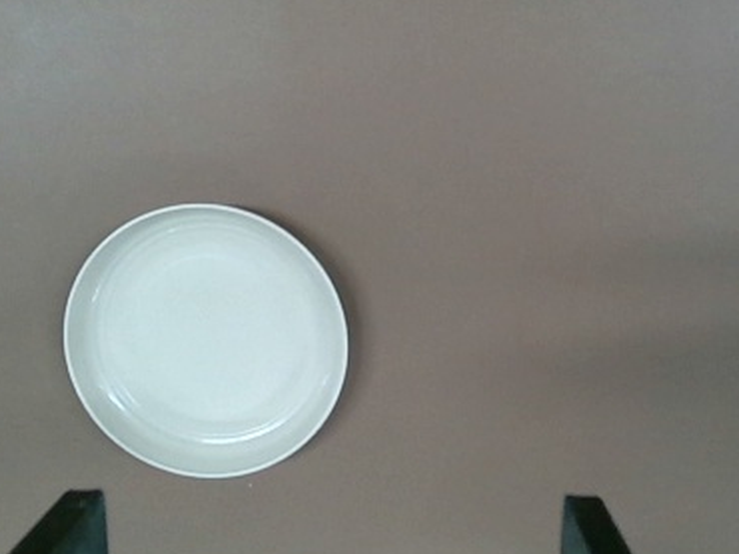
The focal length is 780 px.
can u tell if the beige plate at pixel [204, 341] is left or right of gripper
Format: JSON

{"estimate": "left"}

Tell me the along-axis distance from the gripper's tips to the beige plate. (in cm) Round it. Format: JSON

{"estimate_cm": 39}

